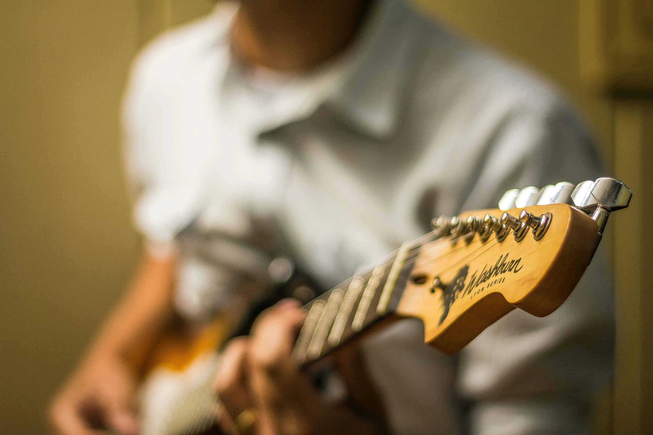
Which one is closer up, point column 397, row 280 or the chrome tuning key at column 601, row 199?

The chrome tuning key at column 601, row 199.

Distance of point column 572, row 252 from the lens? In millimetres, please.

Point column 572, row 252 sits about 274 millimetres away.

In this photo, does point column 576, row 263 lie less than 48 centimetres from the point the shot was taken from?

yes

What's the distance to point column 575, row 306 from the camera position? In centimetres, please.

41.8 centimetres or so.

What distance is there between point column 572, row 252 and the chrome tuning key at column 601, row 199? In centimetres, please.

2.6 centimetres or so.

